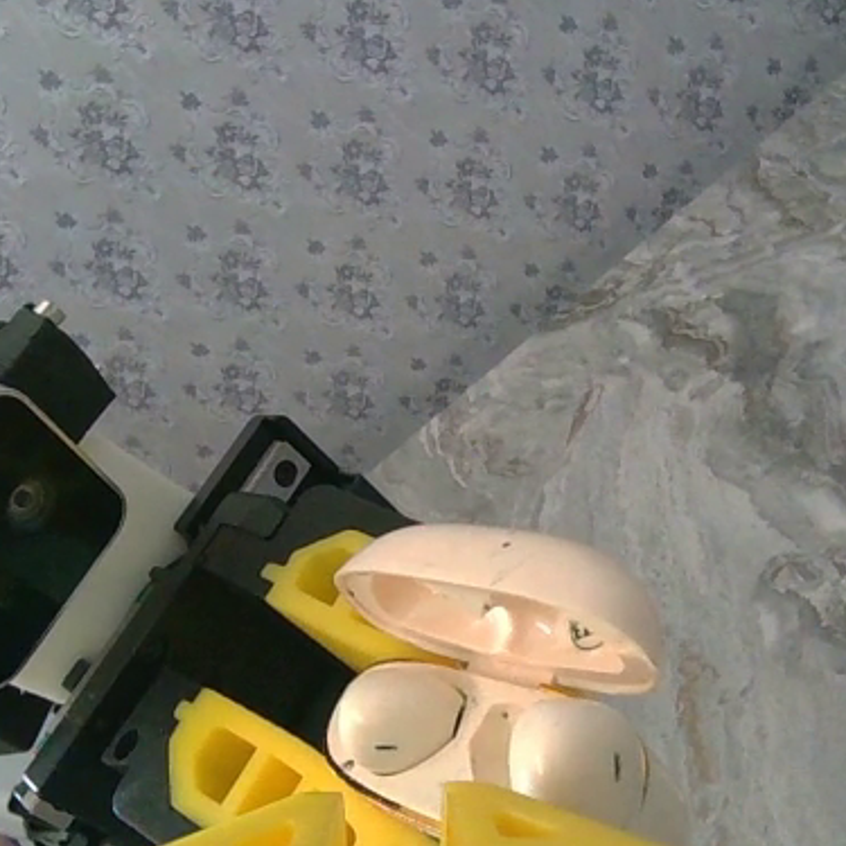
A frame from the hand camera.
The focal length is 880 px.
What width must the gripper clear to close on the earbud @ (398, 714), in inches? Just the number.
0.7
